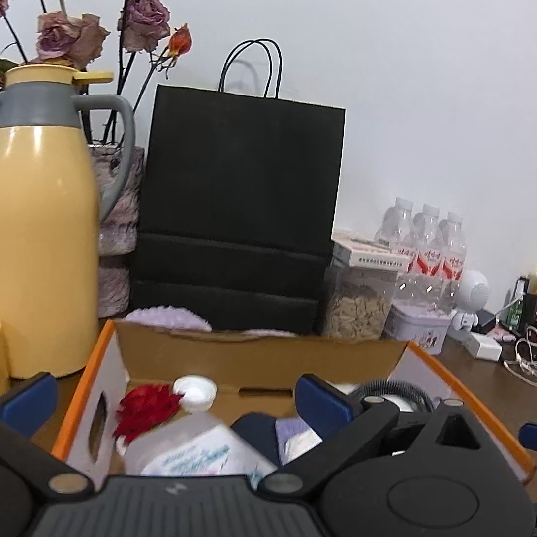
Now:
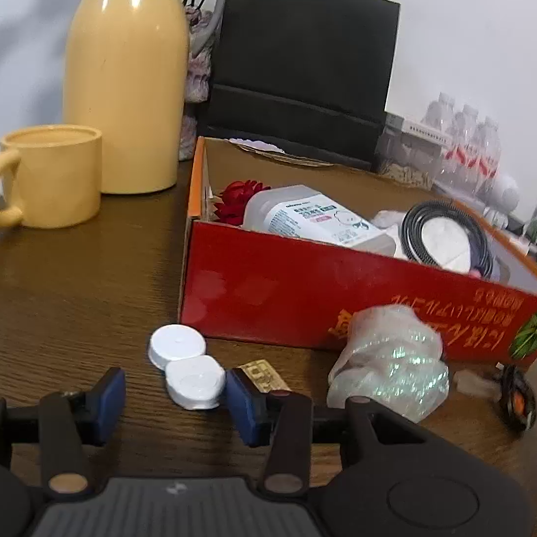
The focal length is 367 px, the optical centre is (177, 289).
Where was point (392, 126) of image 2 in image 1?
[340, 258]
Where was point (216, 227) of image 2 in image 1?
hidden
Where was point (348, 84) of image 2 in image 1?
[288, 217]
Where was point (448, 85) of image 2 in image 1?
[405, 186]
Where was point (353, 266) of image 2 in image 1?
out of view
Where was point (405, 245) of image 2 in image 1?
hidden
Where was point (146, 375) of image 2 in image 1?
out of view
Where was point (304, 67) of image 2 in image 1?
[238, 204]
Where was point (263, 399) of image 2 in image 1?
on the gripper
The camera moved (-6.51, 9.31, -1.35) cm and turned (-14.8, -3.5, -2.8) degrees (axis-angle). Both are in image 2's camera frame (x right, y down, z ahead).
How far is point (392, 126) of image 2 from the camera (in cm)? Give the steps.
Same point in image 1: (340, 258)
Lens distortion: too large to triangulate
Depth by eye ≈ 41.3 cm
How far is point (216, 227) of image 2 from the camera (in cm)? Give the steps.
Same point in image 1: hidden, so can't triangulate
Depth by eye ≈ 16.5 cm
